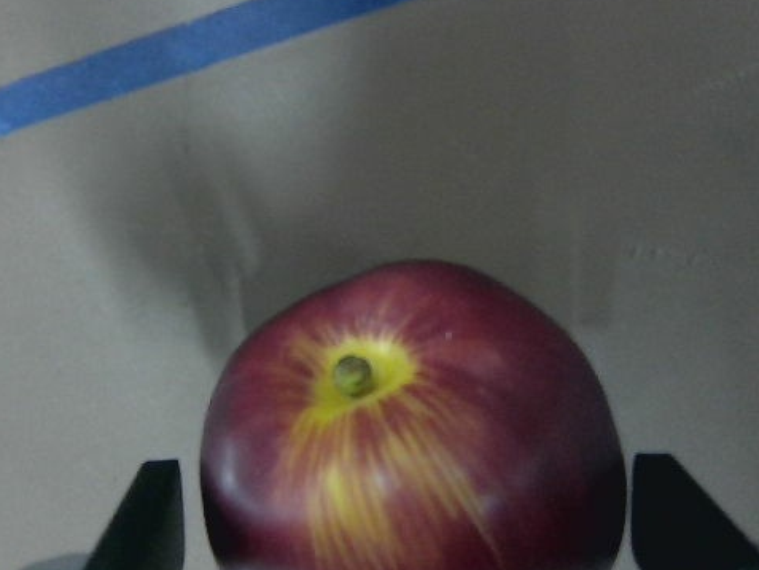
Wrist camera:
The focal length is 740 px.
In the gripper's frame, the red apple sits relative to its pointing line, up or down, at 0.9 inches up.
